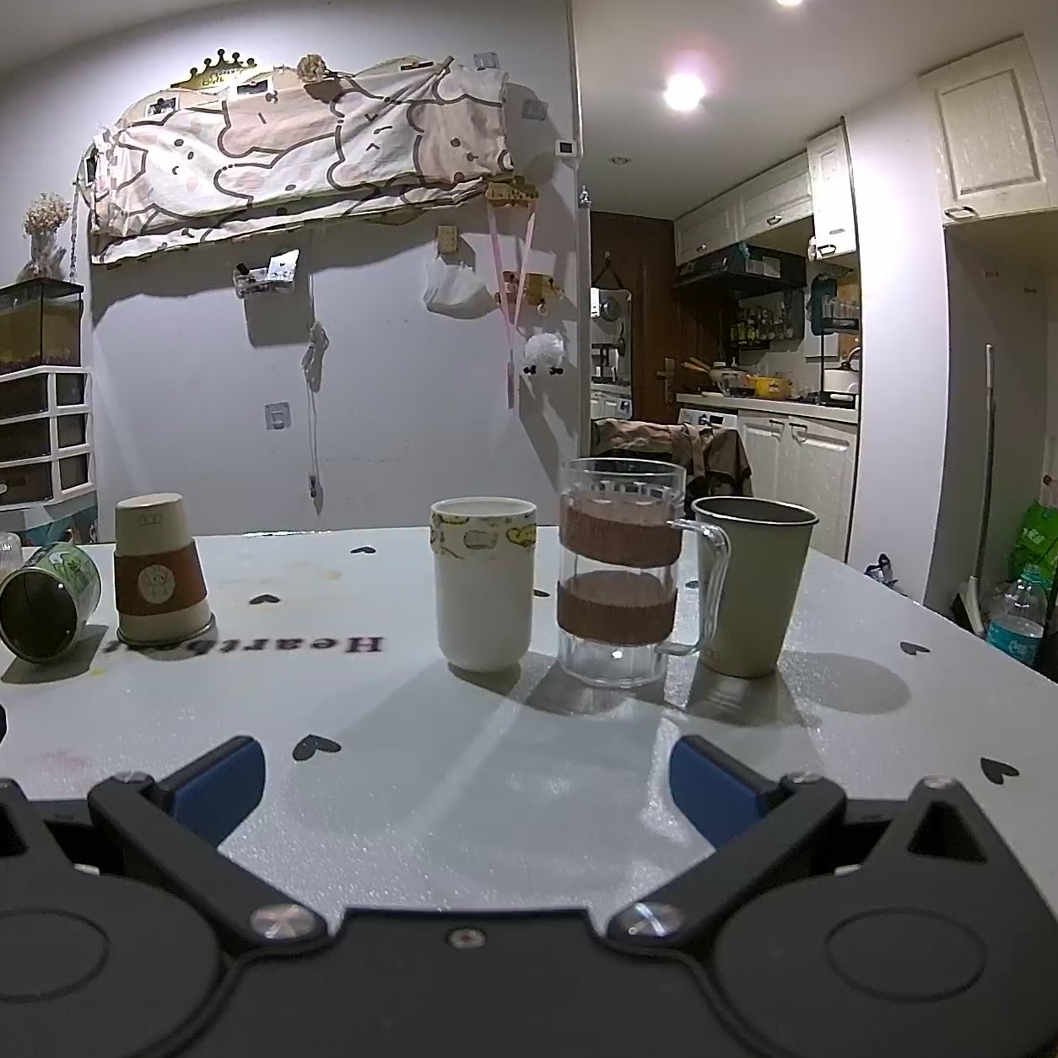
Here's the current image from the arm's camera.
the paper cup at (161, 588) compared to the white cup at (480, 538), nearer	the white cup
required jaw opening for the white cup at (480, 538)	6 centimeters
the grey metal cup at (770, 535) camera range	33 centimeters
